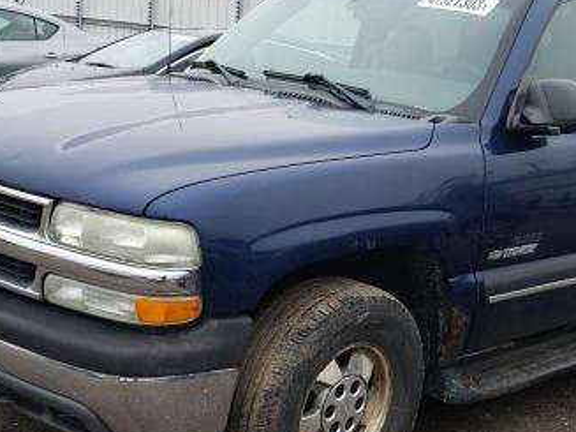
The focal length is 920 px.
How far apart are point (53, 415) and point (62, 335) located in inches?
12.6

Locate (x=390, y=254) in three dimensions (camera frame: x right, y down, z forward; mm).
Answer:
(355, 135, 3167)

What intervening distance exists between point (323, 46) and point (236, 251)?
161 centimetres

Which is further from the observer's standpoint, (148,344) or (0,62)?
(0,62)

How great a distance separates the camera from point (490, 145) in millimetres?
3298

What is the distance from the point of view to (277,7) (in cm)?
445

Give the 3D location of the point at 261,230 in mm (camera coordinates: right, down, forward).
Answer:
(-75, 42, 2647)

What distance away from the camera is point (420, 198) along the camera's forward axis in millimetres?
3047

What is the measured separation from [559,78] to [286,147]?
1.35m

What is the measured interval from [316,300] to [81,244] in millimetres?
727

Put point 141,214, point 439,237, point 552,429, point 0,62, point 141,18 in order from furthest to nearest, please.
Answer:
1. point 141,18
2. point 0,62
3. point 552,429
4. point 439,237
5. point 141,214

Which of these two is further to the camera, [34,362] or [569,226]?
[569,226]

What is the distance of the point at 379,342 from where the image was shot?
304cm

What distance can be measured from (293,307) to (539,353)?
1492 millimetres

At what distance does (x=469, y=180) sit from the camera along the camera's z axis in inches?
126

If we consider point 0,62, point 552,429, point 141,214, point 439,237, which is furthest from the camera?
point 0,62

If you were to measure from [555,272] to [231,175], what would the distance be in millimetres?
1598

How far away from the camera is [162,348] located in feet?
8.37

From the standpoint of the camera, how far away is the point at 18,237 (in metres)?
2.75

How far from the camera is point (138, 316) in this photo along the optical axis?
2565 mm

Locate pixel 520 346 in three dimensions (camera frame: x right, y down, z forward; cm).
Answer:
(101, 56, 388)

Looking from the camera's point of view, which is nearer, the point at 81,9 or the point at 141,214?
the point at 141,214

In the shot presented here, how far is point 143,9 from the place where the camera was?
19.9 metres
